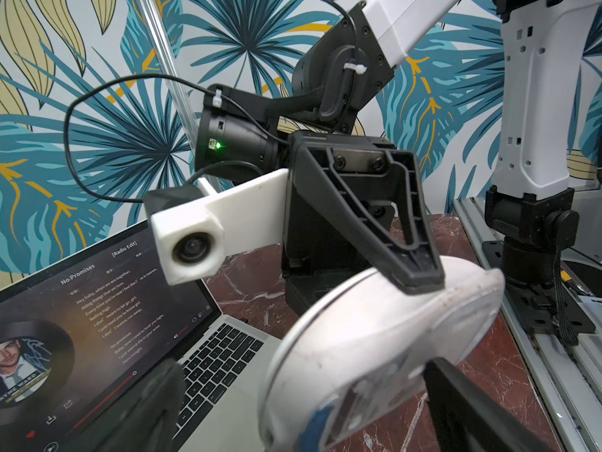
1. Find which of point (293, 354) and point (570, 112) lies farther from the camera.
Point (570, 112).
2. Let me check the distance from point (293, 354) to point (582, 410). Answer in m.
0.364 m.
3. What's the range from the camera to point (63, 162) (m)?
0.518 m.
